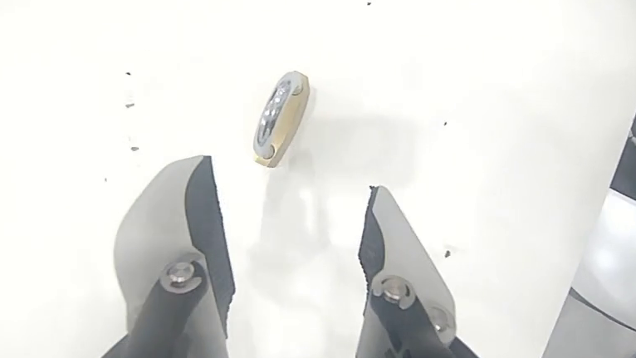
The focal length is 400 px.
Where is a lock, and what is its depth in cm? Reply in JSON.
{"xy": [279, 117], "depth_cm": 15.3}
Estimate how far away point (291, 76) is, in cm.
16.1
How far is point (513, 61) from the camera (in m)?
0.200
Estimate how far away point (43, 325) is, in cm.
23.3
